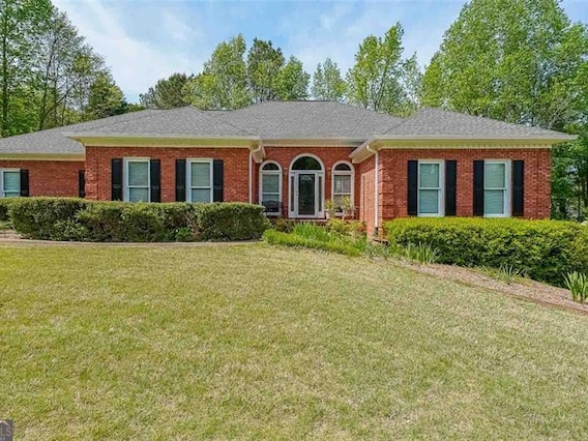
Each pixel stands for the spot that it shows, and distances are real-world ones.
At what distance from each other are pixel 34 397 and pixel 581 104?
2862 cm

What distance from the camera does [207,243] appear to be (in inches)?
399

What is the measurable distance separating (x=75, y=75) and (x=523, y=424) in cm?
4085

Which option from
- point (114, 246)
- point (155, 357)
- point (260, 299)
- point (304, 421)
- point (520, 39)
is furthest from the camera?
point (520, 39)

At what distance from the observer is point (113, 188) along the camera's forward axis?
12749mm

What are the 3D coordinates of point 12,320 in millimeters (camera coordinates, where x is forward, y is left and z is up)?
(4554, 3502, -1244)

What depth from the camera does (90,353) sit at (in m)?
3.95

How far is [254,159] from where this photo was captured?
49.0ft

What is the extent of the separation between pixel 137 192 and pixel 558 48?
25471mm

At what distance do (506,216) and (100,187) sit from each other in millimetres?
13653

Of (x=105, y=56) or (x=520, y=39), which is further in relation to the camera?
(x=105, y=56)

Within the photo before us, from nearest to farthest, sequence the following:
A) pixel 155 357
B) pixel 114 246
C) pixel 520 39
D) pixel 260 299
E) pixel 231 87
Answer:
pixel 155 357 < pixel 260 299 < pixel 114 246 < pixel 520 39 < pixel 231 87

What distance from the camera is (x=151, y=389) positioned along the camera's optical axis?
137 inches

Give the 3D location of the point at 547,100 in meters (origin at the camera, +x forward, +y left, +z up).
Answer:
(23.30, -15.23, 7.21)

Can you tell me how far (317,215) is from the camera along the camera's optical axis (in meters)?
17.1

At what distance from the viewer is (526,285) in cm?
902

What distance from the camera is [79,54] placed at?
33.7 m

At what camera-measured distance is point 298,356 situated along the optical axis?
4.24 m

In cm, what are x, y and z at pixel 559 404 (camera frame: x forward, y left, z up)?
(377, -258, -179)

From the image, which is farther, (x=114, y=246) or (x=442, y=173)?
(x=442, y=173)

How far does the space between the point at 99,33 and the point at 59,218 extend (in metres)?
10.2

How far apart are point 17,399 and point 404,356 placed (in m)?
3.92

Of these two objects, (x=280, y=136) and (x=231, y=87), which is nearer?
(x=280, y=136)
